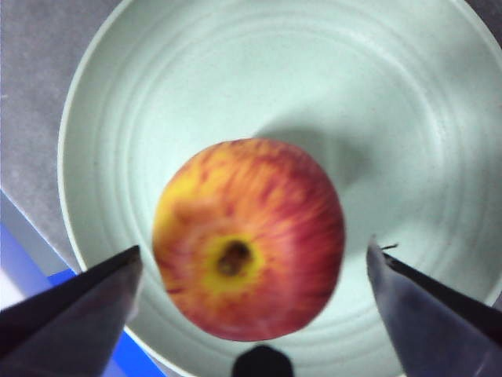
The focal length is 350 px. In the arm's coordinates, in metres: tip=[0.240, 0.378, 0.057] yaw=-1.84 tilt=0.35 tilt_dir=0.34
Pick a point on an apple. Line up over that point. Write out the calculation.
Apple: pixel (249, 240)
Spot straight below the gripper: (256, 255)
Gap right in the picture ≈ 0.002 m
Gap up in the picture ≈ 0.011 m
Picture right, in the arm's axes = (cos(yaw), sin(yaw)) = (cos(-1.84), sin(-1.84)) = (-0.266, -0.964)
Picture up, in the arm's axes = (-sin(yaw), cos(yaw)) = (0.964, -0.266)
Move = gap right * picture right + gap up * picture up = 0.002 * (-0.266, -0.964) + 0.011 * (0.964, -0.266) = (0.010, -0.005) m
Target = tip + move = (0.240, 0.378) + (0.010, -0.005) = (0.250, 0.373) m
Length of the move = sqrt(0.010^2 + (-0.005)^2) = 0.011 m
Lined up before moving (within 0.02 m)? 0.011 < 0.02, so yes
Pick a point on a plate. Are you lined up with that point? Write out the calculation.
Plate: pixel (314, 95)
Spot straight below the gripper: (256, 255)
Gap right in the picture ≈ 0.019 m
Gap up in the picture ≈ 0.065 m
Picture right, in the arm's axes = (cos(yaw), sin(yaw)) = (cos(-1.84), sin(-1.84)) = (-0.266, -0.964)
Picture up, in the arm's axes = (-sin(yaw), cos(yaw)) = (0.964, -0.266)
Move = gap right * picture right + gap up * picture up = 0.019 * (-0.266, -0.964) + 0.065 * (0.964, -0.266) = (0.058, -0.036) m
Target = tip + move = (0.240, 0.378) + (0.058, -0.036) = (0.298, 0.342) m
Length of the move = sqrt(0.058^2 + (-0.036)^2) = 0.068 m
Lined up (within 0.02 m)? 0.068 >= 0.02, so no
